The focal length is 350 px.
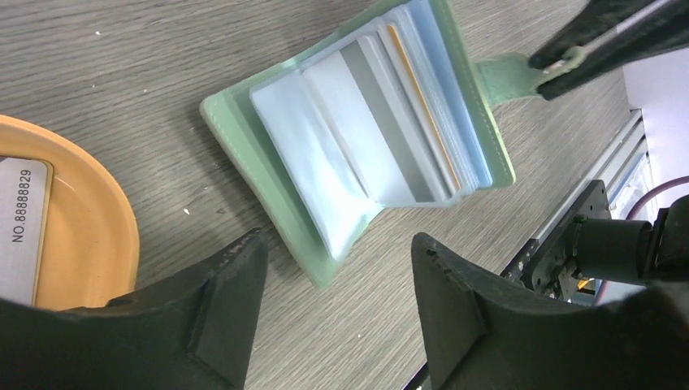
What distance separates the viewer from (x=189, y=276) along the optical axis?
94 millimetres

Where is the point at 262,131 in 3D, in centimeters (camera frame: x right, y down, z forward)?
(-3.8, -3.1, 16.3)

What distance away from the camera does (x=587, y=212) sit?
15.39 inches

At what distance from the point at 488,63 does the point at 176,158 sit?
13.4 cm

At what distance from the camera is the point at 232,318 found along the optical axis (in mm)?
103

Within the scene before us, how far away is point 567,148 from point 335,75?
0.336 m

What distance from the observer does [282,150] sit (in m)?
0.160

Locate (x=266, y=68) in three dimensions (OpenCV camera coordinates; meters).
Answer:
(-0.039, -0.065, 0.177)

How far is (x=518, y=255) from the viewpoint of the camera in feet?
1.073

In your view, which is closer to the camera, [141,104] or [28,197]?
[28,197]

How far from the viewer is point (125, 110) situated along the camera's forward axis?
143 mm

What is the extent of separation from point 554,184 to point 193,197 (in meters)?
0.355

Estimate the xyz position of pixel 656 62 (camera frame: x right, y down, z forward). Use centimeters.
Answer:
(43.6, -18.7, 48.5)

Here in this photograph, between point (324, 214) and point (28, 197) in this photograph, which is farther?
point (324, 214)

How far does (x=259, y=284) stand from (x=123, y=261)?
0.046m

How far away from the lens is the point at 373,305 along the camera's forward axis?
220 millimetres

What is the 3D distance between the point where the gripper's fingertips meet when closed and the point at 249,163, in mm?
53

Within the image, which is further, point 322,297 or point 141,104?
point 322,297

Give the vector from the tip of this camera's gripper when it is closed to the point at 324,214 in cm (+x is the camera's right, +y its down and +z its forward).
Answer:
(-0.7, -1.0, 2.3)

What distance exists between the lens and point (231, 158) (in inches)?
6.23

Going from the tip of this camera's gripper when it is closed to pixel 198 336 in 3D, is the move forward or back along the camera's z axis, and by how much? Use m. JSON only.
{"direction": "back", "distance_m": 0.070}

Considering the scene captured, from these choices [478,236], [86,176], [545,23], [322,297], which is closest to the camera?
[86,176]

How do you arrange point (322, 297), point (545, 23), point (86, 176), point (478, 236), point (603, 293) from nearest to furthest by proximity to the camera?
point (86, 176) → point (322, 297) → point (478, 236) → point (545, 23) → point (603, 293)

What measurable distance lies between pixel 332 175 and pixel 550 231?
28.9 cm

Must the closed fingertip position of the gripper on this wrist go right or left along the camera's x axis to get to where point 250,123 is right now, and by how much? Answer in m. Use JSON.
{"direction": "left", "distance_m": 0.040}

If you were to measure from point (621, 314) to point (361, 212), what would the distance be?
14.8 centimetres

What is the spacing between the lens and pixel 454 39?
0.137m
